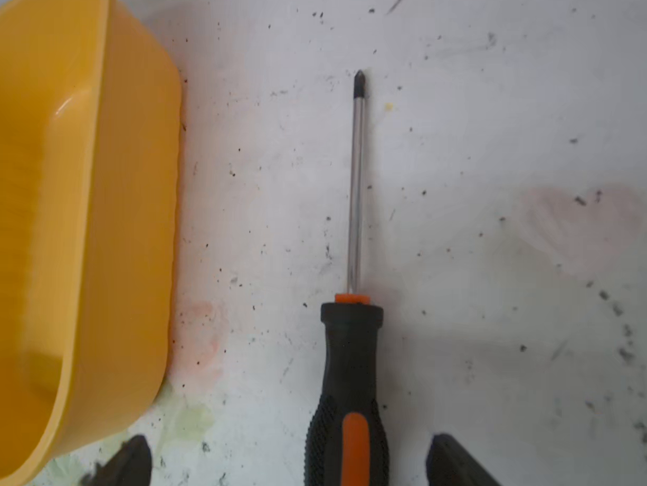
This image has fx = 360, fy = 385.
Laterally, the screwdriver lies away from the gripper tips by 0.021 m right.
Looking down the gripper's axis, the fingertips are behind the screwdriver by 0.019 m.
